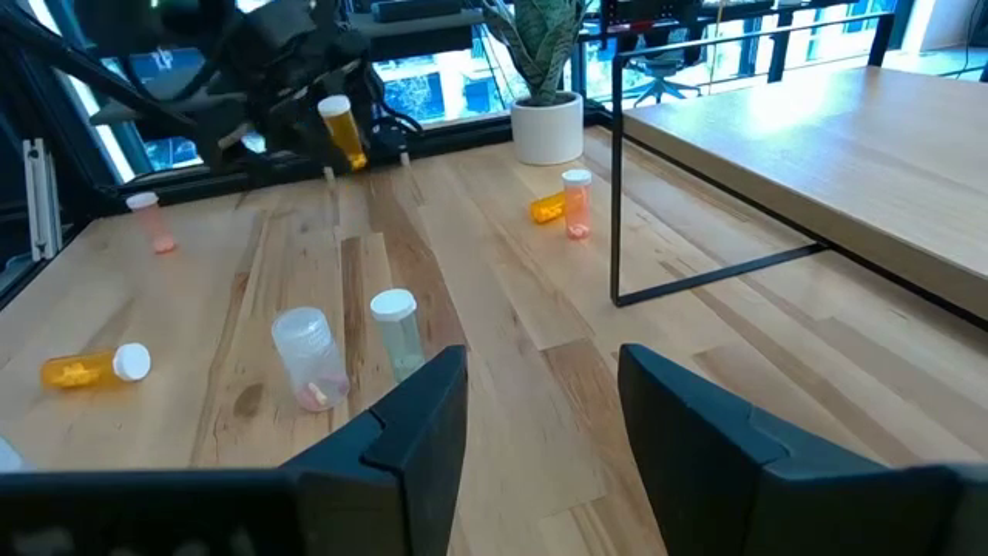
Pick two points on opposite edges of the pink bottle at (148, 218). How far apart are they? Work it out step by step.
Physical size ≈ 6.6 cm
Edge pixels: (139, 193), (162, 252)
Size in the image = √((162 − 139)² + (252 − 193)²) = 63 px
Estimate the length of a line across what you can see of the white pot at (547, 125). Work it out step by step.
Physical size ≈ 9.1 cm
Edge pixels: (513, 128), (582, 128)
Size in the image = 582 − 513 = 69 px
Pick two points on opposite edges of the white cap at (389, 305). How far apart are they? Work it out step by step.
Physical size ≈ 2.8 cm
Edge pixels: (371, 305), (416, 305)
Size in the image = 416 − 371 = 45 px
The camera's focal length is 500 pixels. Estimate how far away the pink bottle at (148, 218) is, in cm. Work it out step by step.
Distance from the camera = focal length × physical size ÷ size in the image = 500 × 6.6 ÷ 63 = 52.4 cm
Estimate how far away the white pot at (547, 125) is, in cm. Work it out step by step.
Distance from the camera = focal length × physical size ÷ size in the image = 500 × 9.1 ÷ 69 = 65.9 cm
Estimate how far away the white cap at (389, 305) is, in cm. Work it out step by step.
Distance from the camera = focal length × physical size ÷ size in the image = 500 × 2.8 ÷ 45 = 31.1 cm
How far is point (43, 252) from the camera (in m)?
0.561
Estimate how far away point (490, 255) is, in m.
0.472
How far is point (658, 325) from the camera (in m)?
0.365
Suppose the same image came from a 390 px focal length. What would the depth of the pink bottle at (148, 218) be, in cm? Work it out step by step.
Distance from the camera = focal length × physical size ÷ size in the image = 390 × 6.6 ÷ 63 = 40.9 cm
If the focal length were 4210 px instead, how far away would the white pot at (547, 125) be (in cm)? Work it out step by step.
Distance from the camera = focal length × physical size ÷ size in the image = 4210 × 9.1 ÷ 69 = 555.2 cm
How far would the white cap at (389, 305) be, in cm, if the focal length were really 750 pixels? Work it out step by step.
Distance from the camera = focal length × physical size ÷ size in the image = 750 × 2.8 ÷ 45 = 46.7 cm
